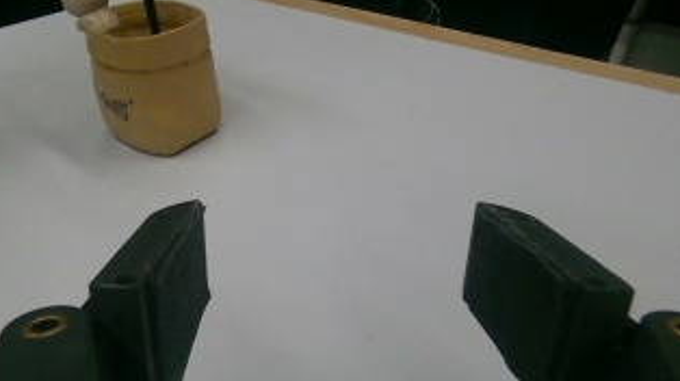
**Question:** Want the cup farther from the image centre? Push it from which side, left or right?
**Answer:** right

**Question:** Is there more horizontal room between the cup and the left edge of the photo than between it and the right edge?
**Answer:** no

